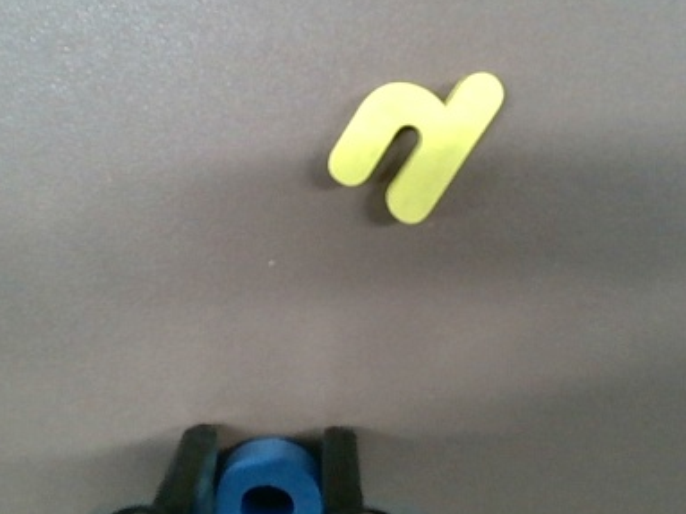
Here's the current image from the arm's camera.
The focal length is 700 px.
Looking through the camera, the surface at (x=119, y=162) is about 147 mm away.
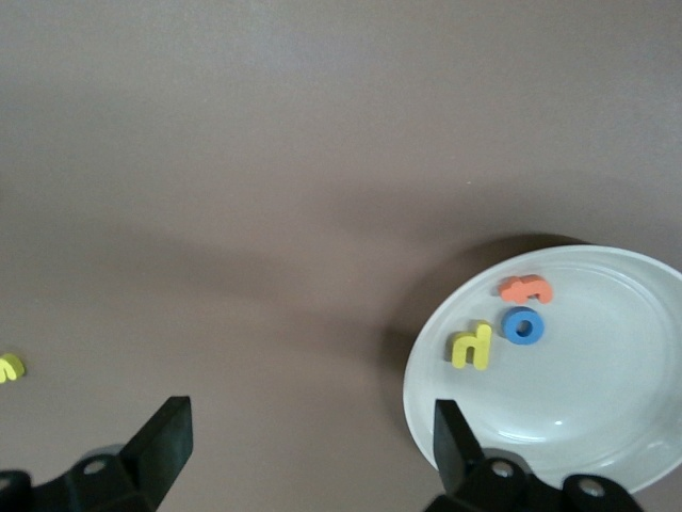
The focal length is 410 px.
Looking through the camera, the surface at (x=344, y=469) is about 331 mm away.
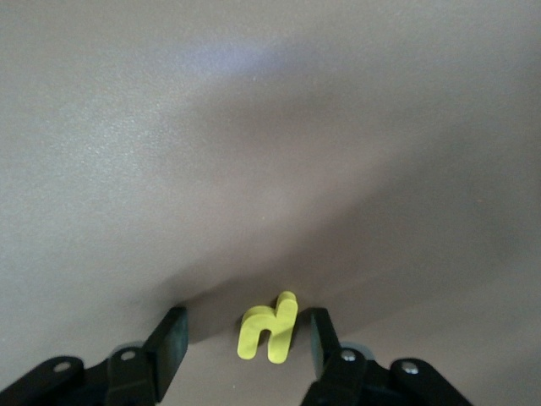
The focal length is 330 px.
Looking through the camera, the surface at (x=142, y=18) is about 123 mm away.
